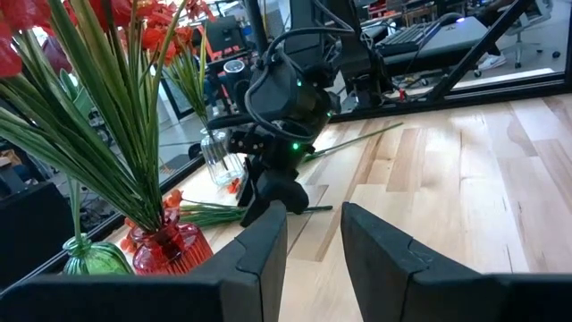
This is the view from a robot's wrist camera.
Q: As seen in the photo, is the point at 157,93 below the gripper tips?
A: no
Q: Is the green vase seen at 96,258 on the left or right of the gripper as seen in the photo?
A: left
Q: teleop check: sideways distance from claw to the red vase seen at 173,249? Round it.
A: left: 4 inches
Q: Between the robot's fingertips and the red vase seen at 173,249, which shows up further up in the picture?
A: the robot's fingertips
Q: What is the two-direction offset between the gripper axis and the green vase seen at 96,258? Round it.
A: left: 9 inches and down: 7 inches
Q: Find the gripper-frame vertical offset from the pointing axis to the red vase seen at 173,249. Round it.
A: down: 3 inches
